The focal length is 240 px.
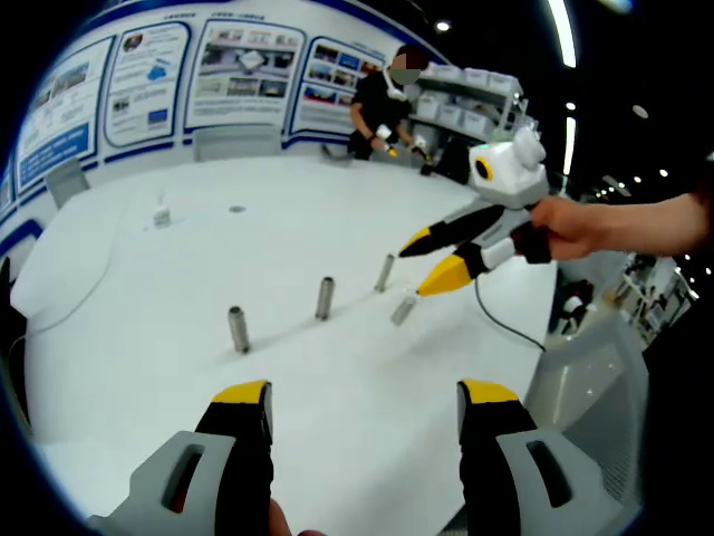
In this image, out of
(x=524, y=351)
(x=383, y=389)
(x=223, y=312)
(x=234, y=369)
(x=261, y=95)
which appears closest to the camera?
(x=234, y=369)

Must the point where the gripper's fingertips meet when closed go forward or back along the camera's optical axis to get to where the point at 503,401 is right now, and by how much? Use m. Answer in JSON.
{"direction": "back", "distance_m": 0.039}

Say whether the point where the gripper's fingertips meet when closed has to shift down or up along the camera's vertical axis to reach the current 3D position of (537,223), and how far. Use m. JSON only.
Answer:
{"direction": "up", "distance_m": 0.108}

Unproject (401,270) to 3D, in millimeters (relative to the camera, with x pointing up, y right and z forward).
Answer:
(5, 68, 401)

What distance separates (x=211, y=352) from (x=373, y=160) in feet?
4.852

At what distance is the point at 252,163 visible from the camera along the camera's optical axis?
805 mm

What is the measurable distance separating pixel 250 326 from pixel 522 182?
12.42 inches

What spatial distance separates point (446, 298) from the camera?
36.5 centimetres

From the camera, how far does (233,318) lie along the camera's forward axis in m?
0.178

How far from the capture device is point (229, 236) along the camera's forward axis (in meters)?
0.364

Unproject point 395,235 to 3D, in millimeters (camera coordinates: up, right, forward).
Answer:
(85, 76, 515)

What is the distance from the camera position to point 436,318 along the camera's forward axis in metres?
0.320

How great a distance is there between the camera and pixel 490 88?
4.917ft

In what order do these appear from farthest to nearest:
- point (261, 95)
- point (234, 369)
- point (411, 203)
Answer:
point (261, 95) → point (411, 203) → point (234, 369)

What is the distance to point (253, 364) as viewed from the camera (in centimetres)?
20.3

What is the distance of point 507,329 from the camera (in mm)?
333

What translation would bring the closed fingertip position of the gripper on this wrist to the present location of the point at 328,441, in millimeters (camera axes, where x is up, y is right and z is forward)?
(-83, -31, 46)

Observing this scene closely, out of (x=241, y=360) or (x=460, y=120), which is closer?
(x=241, y=360)

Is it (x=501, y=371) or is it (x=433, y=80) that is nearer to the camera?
(x=501, y=371)

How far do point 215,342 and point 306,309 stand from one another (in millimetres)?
116

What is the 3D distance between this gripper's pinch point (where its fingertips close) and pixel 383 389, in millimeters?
117

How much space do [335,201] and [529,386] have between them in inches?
23.02

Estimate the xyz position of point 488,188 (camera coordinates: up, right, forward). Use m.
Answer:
(0.090, 0.134, 0.213)

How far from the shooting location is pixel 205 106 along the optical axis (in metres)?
1.249

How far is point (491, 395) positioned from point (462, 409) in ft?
0.047

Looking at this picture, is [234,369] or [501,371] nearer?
[234,369]

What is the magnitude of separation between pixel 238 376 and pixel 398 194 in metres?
0.777
